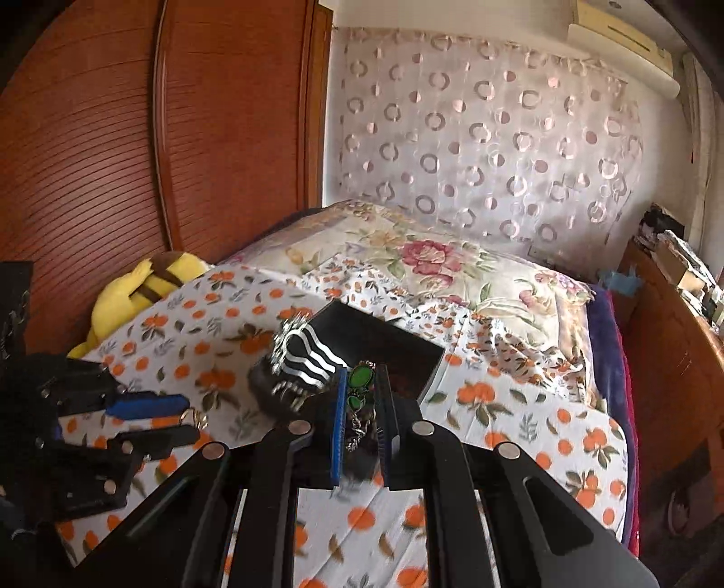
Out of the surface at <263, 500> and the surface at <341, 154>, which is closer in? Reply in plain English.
The surface at <263, 500>, by the look of it.
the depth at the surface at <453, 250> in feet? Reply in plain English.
Maybe 3.8 ft.
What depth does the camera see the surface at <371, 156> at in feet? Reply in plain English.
Around 6.4 ft.
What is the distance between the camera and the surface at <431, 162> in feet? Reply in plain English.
I'd say 5.8 ft.
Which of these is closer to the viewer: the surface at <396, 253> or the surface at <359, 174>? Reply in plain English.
Should be the surface at <396, 253>.
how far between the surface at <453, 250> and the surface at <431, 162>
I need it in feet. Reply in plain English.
That's roughly 3.3 ft.
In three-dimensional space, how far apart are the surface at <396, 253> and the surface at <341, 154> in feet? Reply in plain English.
It comes to 4.7 ft.
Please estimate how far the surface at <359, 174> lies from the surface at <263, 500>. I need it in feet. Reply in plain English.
About 7.6 ft, straight-line.
